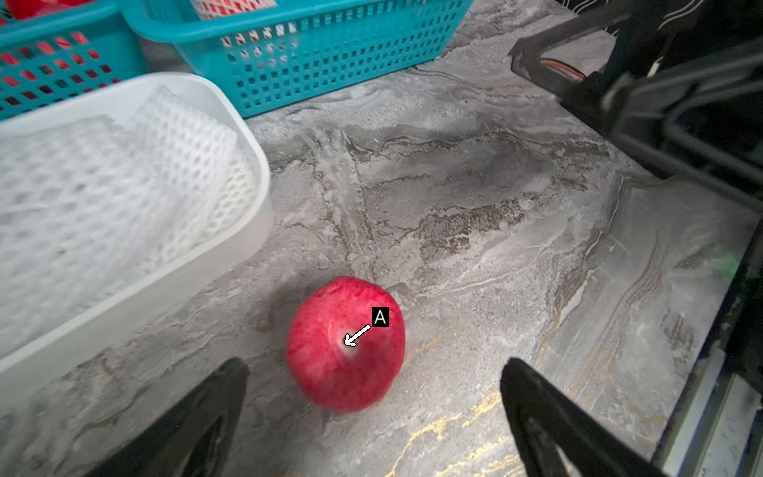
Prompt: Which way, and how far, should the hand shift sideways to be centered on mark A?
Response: 1.6 cm left.

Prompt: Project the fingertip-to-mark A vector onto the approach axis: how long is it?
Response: 3.9 cm.

